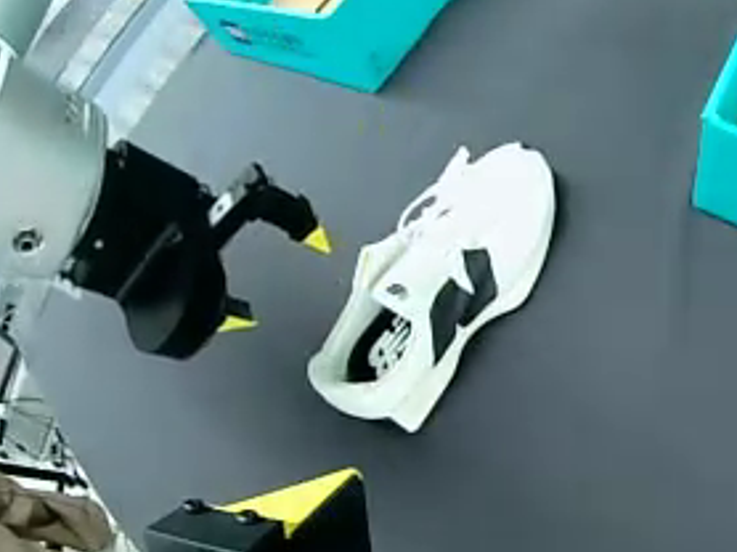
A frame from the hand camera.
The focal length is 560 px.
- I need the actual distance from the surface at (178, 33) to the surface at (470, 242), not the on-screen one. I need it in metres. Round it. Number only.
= 0.87
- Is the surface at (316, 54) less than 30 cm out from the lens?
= No.
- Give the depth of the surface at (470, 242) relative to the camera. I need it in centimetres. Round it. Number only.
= 46
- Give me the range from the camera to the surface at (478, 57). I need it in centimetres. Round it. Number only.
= 62
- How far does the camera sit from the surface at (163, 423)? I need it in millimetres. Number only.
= 672
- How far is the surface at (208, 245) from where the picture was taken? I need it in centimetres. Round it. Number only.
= 31
